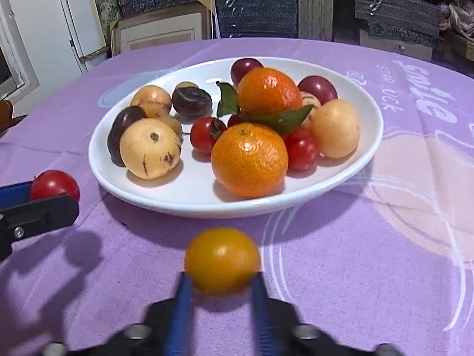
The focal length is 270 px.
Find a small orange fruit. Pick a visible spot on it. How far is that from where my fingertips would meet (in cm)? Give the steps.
Where the fingertips would meet: pixel (222, 288), depth ≈ 12.9 cm
Small orange fruit: pixel (250, 156), depth ≈ 15.2 cm
Forward = object depth − fingertip depth = 15.2 − 12.9 = 2.3 cm
Right of the fingertips ≈ 1.6 cm
Down from the fingertips ≈ -6.8 cm
Total distance = √(forward² + right² + down²) = √(2.3² + 1.6² + (-6.8)²) = 7.4 cm
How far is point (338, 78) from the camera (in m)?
0.239
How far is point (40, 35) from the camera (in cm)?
93.2
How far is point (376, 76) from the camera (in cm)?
32.7
